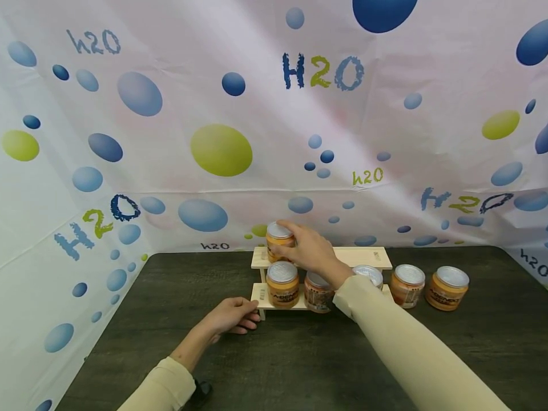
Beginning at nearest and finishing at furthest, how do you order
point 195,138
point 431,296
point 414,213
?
point 195,138, point 431,296, point 414,213

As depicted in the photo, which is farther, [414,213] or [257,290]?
[414,213]

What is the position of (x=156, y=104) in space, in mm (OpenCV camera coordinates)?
(-206, -197, 473)

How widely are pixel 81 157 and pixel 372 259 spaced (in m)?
0.65

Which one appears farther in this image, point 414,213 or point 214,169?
point 414,213

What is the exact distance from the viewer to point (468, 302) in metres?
0.60

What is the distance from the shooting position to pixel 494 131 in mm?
473

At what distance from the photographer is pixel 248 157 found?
0.54 metres

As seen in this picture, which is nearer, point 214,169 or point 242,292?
point 214,169

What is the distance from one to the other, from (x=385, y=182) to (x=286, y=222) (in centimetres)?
25.3

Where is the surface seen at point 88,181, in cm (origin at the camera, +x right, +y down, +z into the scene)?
(-39.6, -5.7, 58.0)

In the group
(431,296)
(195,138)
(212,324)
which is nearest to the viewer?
(212,324)

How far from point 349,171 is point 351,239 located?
25.4 cm

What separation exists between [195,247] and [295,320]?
14.15 inches

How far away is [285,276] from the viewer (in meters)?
0.51

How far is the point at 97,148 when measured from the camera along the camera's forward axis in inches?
21.77

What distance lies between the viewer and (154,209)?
0.67 meters

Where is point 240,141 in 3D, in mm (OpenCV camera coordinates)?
(-64, -136, 517)

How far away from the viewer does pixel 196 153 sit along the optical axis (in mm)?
543

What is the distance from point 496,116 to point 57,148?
2.613 feet

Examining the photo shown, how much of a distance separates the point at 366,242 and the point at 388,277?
159mm

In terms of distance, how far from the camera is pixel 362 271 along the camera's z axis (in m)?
0.51

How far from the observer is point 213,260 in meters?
0.76
